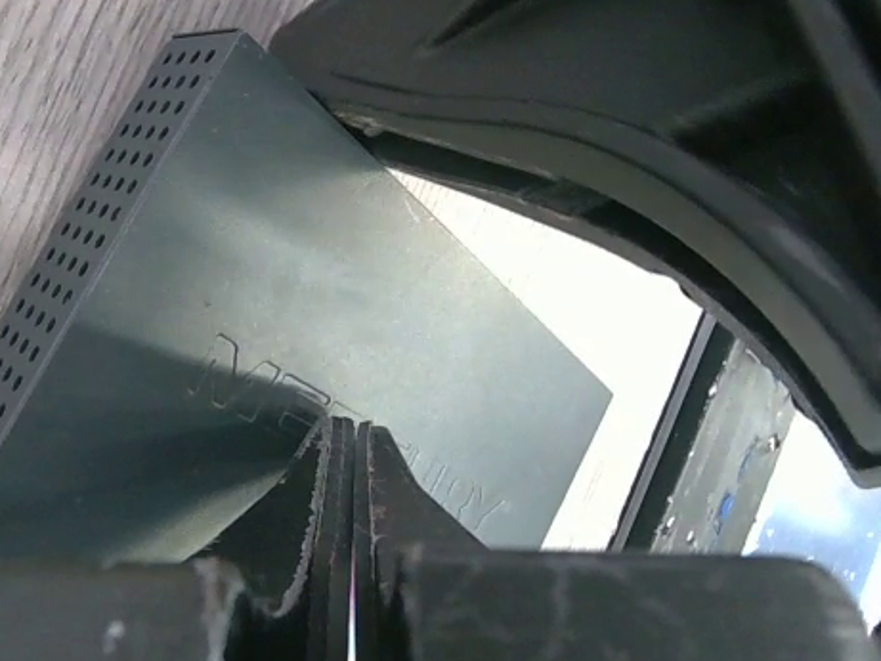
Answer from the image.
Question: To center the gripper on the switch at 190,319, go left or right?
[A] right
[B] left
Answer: [B]

